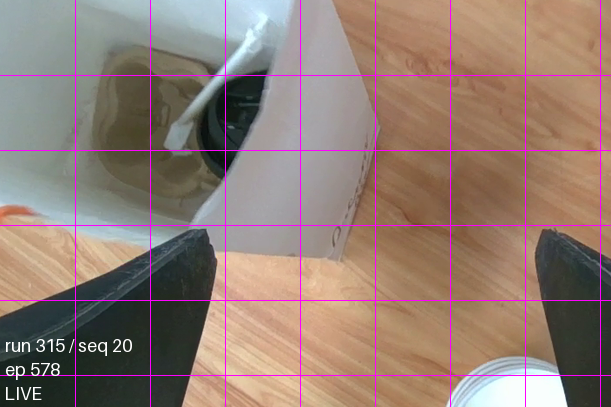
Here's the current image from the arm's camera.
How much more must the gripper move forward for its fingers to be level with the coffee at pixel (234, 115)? 6.3 inches.
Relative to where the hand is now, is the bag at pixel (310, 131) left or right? Left.
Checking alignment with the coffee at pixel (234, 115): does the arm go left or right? Left.
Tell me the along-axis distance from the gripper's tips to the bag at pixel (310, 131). 3.6 inches.
